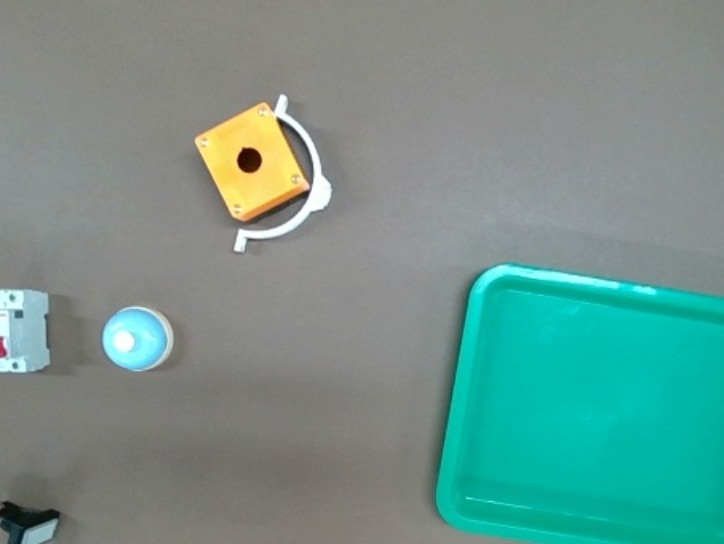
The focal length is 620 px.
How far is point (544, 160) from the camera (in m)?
0.59
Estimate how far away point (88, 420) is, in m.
0.63
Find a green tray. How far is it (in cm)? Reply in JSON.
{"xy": [625, 415], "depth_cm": 61.7}
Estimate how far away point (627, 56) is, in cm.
58.0
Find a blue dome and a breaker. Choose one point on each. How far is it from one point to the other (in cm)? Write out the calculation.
Blue dome: pixel (138, 332), depth: about 58.1 cm
Breaker: pixel (10, 327), depth: about 55.8 cm
Offset across the image: about 10.8 cm
Depth offset = 58.1 - 55.8 = 2.3 cm
Total distance = sqrt(offset across the image^2 + depth offset^2) = sqrt(10.8^2 + 2.3^2) = 11.0 cm
